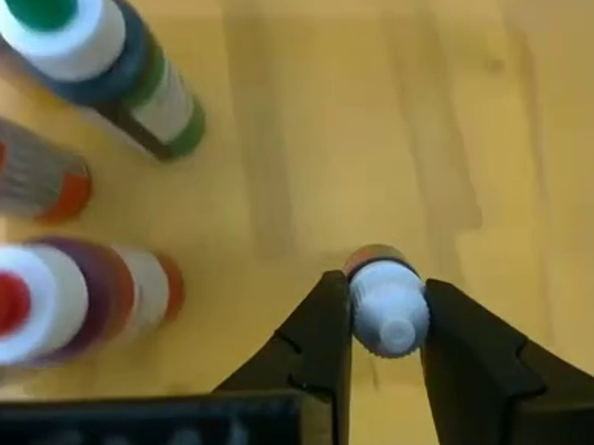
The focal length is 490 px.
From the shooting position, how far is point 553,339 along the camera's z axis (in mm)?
205

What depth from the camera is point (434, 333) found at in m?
0.093

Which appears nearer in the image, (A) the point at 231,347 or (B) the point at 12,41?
(B) the point at 12,41

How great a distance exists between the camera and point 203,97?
225 millimetres

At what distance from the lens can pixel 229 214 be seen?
0.717ft

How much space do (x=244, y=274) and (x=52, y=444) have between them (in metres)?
0.177

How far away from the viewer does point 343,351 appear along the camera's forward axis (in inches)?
2.87

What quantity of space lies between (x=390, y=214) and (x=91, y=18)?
5.34 inches

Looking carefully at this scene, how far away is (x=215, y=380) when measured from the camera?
0.211 meters

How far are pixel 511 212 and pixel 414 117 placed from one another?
61 mm

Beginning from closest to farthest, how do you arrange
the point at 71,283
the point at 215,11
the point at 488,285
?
the point at 71,283
the point at 488,285
the point at 215,11

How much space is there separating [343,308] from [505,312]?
14.8 cm

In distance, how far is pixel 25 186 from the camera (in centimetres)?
18.0

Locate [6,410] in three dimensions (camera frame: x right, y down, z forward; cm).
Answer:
(-2.1, 1.3, 3.7)

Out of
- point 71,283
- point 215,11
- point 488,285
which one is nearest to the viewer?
point 71,283

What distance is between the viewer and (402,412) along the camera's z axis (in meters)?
0.205

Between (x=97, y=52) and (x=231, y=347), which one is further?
(x=231, y=347)

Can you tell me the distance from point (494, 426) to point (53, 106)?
22.4 cm

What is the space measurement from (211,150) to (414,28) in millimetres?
110

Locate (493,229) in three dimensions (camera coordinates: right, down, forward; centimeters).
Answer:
(8.8, 0.3, 21.2)

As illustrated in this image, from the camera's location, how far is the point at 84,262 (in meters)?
0.136

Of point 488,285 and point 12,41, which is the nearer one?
point 12,41

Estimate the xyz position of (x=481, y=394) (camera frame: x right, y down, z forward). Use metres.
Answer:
(0.028, 0.026, 0.072)
